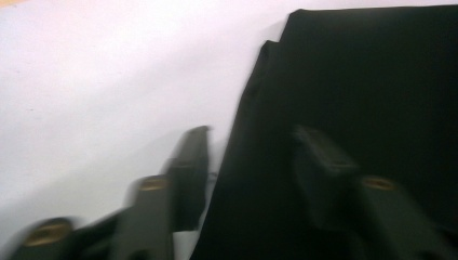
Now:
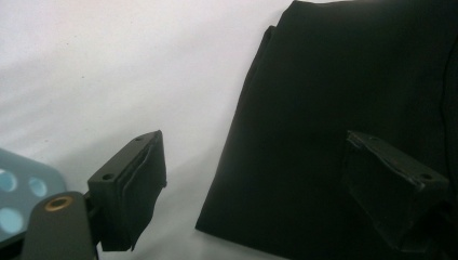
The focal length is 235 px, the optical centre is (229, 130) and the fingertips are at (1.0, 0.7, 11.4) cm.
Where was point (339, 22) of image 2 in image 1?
[343, 30]
